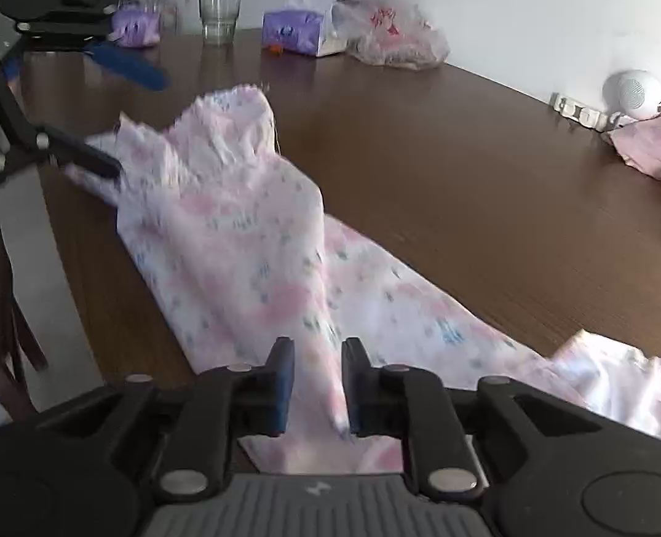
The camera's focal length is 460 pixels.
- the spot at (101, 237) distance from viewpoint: 0.300m
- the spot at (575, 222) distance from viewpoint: 0.394m
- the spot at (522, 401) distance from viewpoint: 0.083m
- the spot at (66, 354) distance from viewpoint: 1.115m
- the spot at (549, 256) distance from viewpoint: 0.343m
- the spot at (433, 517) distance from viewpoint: 0.051m
